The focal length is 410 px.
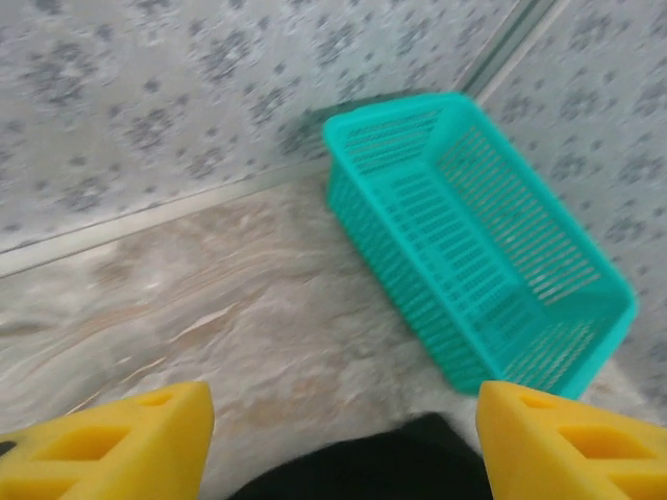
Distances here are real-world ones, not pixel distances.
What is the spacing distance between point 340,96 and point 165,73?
21.6cm

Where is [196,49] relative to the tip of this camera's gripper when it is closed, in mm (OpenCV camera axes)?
(-106, -183, 205)

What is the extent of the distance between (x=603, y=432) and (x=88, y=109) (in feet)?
1.109

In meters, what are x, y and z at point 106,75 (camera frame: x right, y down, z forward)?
(-0.157, -0.119, 0.274)

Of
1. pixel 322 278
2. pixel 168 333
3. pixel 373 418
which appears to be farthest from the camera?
pixel 322 278

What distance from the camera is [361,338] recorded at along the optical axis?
431 millimetres

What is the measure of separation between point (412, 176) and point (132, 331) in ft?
1.331

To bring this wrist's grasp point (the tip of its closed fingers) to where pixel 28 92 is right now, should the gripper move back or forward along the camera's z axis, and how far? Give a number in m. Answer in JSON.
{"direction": "forward", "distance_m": 0.159}

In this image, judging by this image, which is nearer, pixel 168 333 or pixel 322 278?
pixel 168 333

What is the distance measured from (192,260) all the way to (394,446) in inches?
10.39

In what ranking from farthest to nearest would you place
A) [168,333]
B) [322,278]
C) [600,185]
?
[600,185]
[322,278]
[168,333]

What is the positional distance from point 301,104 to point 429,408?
34.6 cm

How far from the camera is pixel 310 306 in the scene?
0.426 metres

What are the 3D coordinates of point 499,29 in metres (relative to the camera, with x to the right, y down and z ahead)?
(0.219, -0.301, 0.550)

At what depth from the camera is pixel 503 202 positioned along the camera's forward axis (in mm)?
548

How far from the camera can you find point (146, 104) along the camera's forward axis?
0.314m

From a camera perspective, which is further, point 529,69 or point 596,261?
point 529,69

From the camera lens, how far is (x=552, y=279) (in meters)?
0.529

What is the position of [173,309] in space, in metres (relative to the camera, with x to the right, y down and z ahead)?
(-0.151, 0.054, 0.372)

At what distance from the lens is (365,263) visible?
48.0 cm

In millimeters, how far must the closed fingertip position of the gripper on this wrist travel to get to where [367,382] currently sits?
332

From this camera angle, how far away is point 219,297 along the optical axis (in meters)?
0.394

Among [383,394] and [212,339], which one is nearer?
[212,339]

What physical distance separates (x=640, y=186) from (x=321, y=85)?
17.04 inches

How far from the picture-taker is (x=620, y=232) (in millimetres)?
563

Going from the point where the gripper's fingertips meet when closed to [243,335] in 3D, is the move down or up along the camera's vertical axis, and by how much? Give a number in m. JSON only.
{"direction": "down", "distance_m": 0.045}

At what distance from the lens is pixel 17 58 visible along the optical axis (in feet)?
0.764
